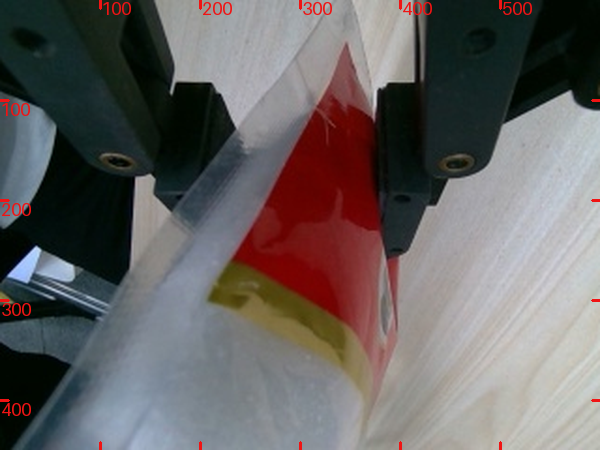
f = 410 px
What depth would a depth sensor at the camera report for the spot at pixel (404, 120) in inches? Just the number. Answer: 3.2
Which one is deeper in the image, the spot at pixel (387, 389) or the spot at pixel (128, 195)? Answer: spot at pixel (128, 195)
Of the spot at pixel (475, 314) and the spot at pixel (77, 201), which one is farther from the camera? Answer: spot at pixel (77, 201)
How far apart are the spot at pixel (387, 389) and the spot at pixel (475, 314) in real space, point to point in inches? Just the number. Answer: 3.4
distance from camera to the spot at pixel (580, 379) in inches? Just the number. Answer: 8.7
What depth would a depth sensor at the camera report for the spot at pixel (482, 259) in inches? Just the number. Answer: 7.9
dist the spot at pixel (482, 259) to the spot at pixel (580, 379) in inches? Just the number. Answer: 4.0
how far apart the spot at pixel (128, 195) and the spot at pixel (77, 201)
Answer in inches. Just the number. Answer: 1.9
